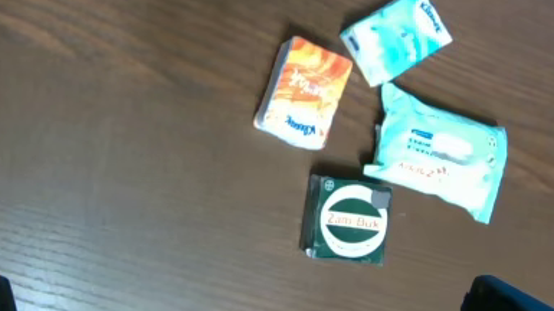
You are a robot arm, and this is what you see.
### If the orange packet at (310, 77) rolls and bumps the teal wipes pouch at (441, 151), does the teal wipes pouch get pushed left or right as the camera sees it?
right

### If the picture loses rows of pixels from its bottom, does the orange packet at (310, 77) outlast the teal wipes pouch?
yes

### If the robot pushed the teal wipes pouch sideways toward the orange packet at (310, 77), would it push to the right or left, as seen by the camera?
left

